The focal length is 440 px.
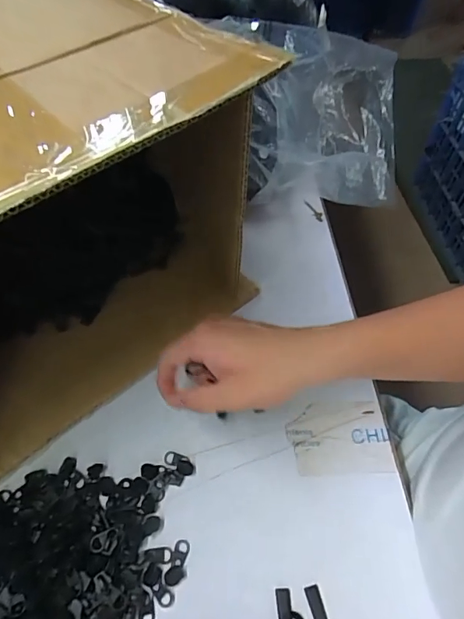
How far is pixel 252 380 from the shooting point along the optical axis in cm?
31.0

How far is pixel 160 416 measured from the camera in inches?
15.39

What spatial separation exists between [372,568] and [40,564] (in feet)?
0.77

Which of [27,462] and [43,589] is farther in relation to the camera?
[27,462]

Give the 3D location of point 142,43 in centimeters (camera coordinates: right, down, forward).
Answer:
(-6.2, -18.5, 28.7)

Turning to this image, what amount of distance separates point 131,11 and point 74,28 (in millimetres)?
51

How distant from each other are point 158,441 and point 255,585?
0.13m

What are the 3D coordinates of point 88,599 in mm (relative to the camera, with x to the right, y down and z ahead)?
(-96, 192, 311)

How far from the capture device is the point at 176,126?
9.09 inches

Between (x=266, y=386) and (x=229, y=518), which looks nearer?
(x=266, y=386)

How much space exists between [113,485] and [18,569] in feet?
0.26

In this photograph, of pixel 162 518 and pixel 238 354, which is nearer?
pixel 238 354

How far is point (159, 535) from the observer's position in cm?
34.1

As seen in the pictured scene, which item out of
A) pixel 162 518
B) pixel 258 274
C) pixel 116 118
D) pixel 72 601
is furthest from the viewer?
pixel 258 274

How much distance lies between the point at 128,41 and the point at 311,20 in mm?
524

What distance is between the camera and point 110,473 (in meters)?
0.36

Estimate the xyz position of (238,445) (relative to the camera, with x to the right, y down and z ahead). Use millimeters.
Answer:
(6, 112, 379)

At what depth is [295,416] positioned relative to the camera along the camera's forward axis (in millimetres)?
395

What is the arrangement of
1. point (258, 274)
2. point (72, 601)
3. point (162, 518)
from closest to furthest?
1. point (72, 601)
2. point (162, 518)
3. point (258, 274)

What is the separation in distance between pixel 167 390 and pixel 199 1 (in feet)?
1.81

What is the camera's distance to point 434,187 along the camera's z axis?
5.159ft

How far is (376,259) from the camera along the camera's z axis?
141.2 cm

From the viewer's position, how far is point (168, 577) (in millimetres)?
328
